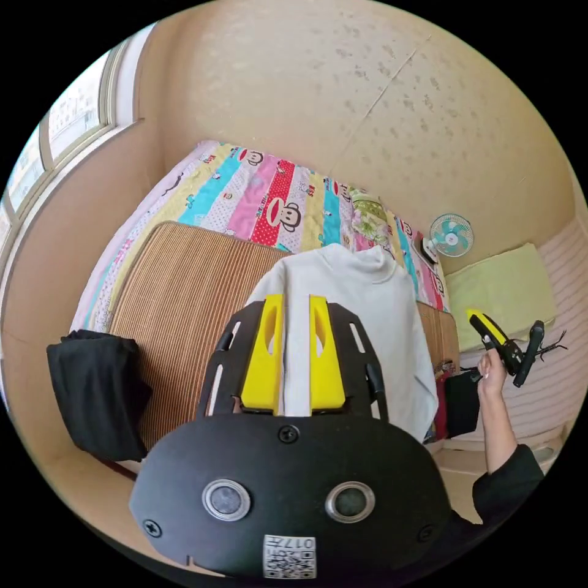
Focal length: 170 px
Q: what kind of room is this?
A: a bedroom
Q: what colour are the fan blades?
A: The fan blades are teal.
Q: Tell me: the bright striped cartoon-print bedsheet at (269, 196) or the brown ribbed bamboo mat at (178, 306), which is nearer the camera?
A: the brown ribbed bamboo mat
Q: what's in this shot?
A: A fisheye view past a black and yellow gripper of a bed with clothes laid on it, with a person's hand holding another gripper at the right.
Q: Looking at this photo, would you say the spot at (309, 239) is nearer to the camera than the point at (367, 217)?
A: yep
Q: Tell me the distance between the camera and the spot at (196, 158). (Unit: cm) Round it.
A: 70 centimetres
Q: Using depth, how far is the brown ribbed bamboo mat at (178, 306) from the bright striped cartoon-print bedsheet at (269, 196), in cm? Round it.
A: 67 centimetres
